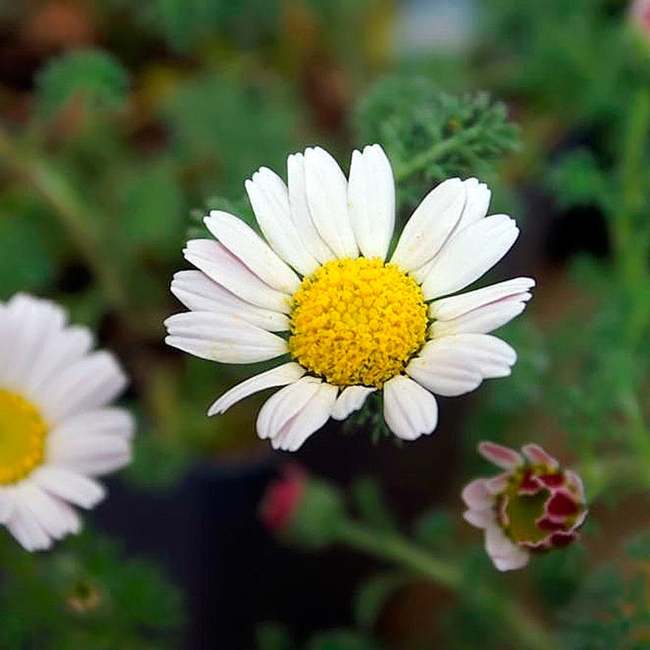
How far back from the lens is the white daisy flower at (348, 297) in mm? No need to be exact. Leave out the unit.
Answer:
175
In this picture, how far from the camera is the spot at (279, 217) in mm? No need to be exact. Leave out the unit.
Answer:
177
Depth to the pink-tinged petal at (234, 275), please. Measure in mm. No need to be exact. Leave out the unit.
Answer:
174
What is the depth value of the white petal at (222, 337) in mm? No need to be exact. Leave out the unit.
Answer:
171
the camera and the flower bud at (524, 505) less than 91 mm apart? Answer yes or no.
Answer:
No
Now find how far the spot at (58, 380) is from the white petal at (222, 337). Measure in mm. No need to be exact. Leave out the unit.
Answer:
40
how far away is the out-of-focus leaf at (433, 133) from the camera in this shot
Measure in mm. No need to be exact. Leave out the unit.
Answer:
188
